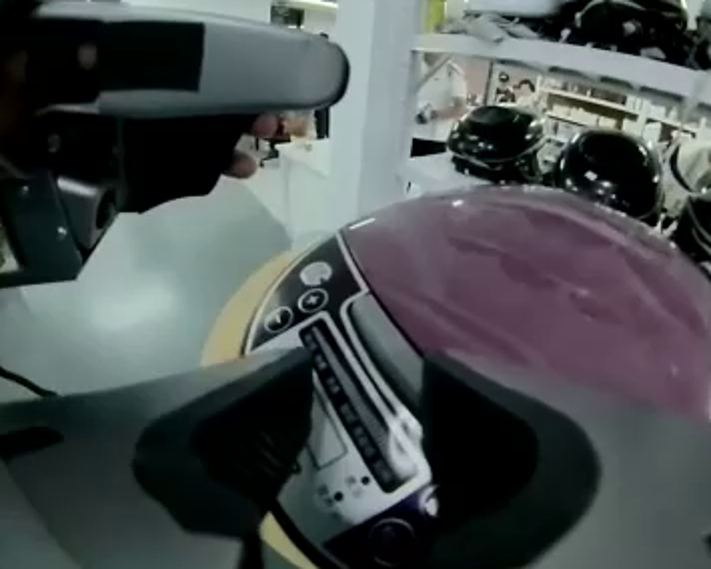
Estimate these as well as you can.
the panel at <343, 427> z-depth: 12.2 cm
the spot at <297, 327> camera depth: 15.8 cm
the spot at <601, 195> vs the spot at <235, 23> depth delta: 52.7 cm
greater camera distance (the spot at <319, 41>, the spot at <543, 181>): the spot at <543, 181>
